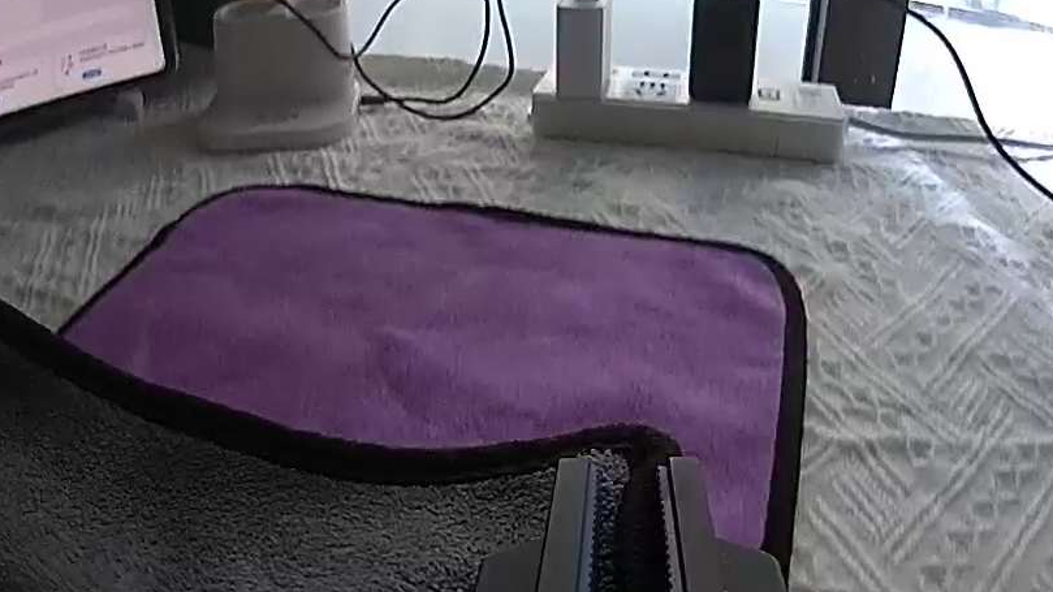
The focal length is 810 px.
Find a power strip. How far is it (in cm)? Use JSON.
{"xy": [789, 120], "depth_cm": 46.1}
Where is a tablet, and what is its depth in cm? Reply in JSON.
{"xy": [30, 3], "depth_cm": 43.6}
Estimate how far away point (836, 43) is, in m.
0.611
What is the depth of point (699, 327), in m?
0.312
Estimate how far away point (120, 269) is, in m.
0.329
